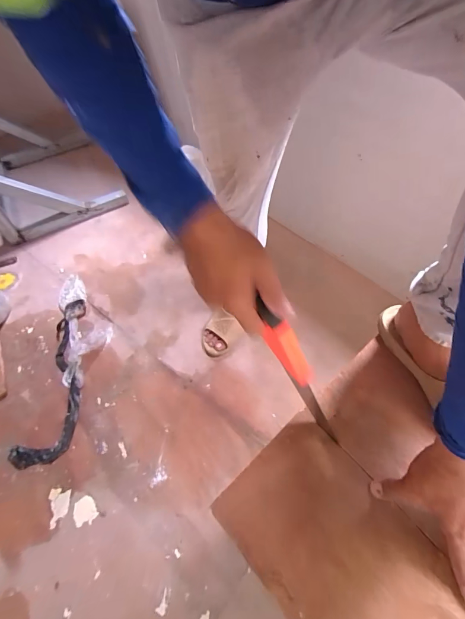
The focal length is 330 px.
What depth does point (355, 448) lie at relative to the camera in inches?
18.63

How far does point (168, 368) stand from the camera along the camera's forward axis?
1.074 m

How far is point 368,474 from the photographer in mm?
453

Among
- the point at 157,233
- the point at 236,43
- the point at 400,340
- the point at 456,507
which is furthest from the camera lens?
the point at 157,233

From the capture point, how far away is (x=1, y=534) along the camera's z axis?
2.922 feet

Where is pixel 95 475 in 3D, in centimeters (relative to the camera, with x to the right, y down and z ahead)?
(-33.5, 40.6, 93.4)

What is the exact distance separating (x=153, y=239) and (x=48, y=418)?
0.742 metres

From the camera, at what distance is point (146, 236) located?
1.436 m

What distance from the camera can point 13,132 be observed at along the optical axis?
1786 mm

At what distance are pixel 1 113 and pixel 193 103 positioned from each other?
171.0 centimetres

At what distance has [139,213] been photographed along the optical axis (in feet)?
4.955

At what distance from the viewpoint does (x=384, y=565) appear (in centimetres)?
40.2

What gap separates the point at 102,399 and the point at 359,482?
31.03 inches

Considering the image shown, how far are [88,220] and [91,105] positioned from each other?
139.2 centimetres

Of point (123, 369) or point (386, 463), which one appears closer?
point (386, 463)

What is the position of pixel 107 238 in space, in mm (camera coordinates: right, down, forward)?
(-534, -326, 1481)

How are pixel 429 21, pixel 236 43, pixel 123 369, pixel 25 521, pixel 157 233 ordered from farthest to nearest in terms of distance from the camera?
pixel 157 233, pixel 123 369, pixel 25 521, pixel 236 43, pixel 429 21

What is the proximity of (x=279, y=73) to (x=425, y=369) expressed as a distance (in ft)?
1.529

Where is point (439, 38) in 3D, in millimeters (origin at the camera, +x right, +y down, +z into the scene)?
(167, -219, 227)

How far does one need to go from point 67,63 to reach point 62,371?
99.6cm

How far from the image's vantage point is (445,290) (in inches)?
14.17

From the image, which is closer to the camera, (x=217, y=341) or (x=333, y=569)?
(x=333, y=569)

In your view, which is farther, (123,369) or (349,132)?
(123,369)
